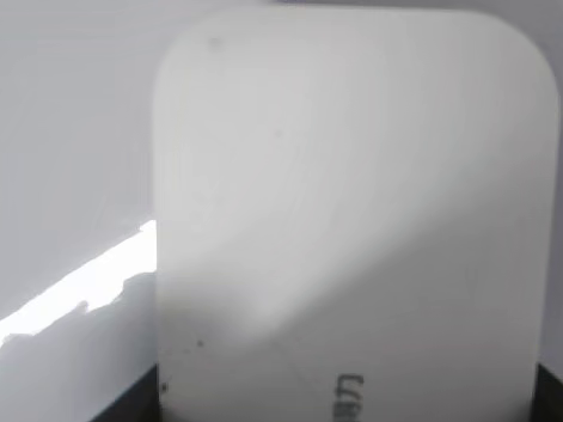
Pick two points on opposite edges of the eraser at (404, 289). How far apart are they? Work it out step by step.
Real span ≈ 5.8 cm
Edge pixels: (158, 289), (544, 289)
Span in the image = 544 - 158 = 386 px
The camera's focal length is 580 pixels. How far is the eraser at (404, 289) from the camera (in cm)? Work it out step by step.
Depth = focal length * real span / span in the image = 580 * 5.8 / 386 = 8.7 cm
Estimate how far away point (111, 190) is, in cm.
12.5
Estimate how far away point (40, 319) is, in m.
0.13
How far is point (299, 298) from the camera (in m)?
0.09
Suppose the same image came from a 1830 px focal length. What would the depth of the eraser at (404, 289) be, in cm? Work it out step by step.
Depth = focal length * real span / span in the image = 1830 * 5.8 / 386 = 27.5 cm
